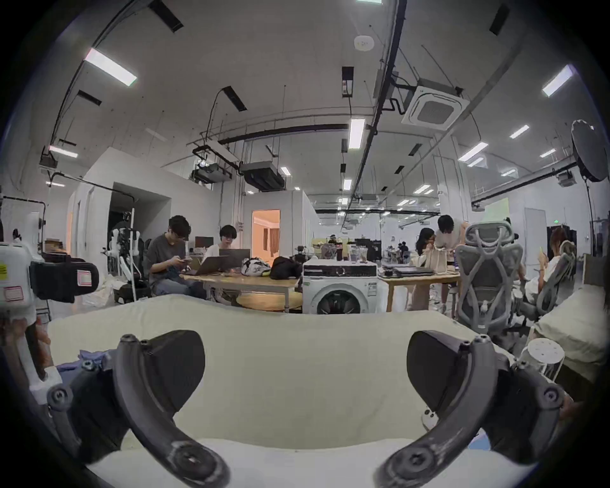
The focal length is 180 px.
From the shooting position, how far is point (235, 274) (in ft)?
4.803

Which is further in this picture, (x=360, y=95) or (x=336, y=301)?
(x=360, y=95)

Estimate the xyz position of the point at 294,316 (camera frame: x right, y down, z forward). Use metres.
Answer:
(-0.064, 0.437, 1.032)

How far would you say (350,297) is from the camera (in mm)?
1384

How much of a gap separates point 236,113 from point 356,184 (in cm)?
541.5

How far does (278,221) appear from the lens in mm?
6706

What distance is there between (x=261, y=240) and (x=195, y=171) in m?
3.493

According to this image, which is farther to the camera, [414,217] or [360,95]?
[414,217]

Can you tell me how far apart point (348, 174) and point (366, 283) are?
27.454ft

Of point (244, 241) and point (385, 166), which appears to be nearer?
point (244, 241)

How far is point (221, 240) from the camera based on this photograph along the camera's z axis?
204.4 centimetres

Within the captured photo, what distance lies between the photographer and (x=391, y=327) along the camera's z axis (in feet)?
2.616

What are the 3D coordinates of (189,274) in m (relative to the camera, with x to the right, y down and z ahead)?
(-0.941, 0.249, 1.265)

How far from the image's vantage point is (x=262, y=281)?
1277 mm

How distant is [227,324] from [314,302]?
2.384ft

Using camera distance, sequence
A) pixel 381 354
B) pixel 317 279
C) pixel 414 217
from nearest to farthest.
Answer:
pixel 381 354 < pixel 317 279 < pixel 414 217

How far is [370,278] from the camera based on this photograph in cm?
131.6

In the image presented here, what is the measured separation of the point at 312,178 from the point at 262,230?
12.939ft

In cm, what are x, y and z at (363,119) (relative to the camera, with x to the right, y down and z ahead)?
(113.7, -240.9, 282.7)

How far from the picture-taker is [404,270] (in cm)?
135.3

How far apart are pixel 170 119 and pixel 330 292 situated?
7052mm

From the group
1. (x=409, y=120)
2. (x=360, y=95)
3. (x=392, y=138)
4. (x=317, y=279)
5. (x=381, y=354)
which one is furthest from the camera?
(x=392, y=138)

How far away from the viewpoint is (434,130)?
4.575 meters
